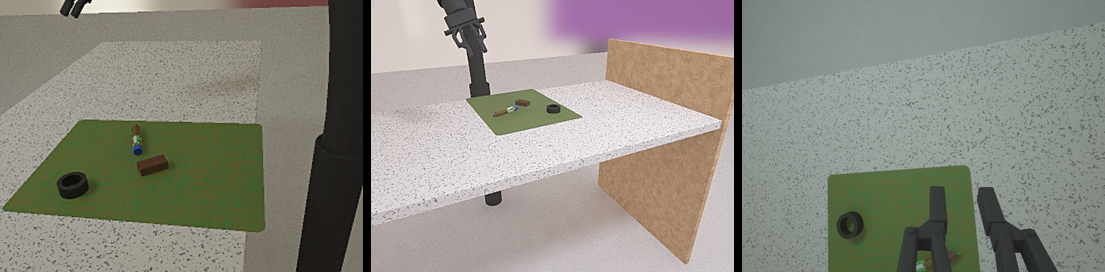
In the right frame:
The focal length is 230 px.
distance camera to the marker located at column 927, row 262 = 37.7 cm.
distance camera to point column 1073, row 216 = 33.5 cm.
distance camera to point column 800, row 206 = 49.2 cm.
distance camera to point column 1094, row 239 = 32.4 cm.
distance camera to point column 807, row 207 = 48.6 cm.
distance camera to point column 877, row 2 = 128.4 cm.
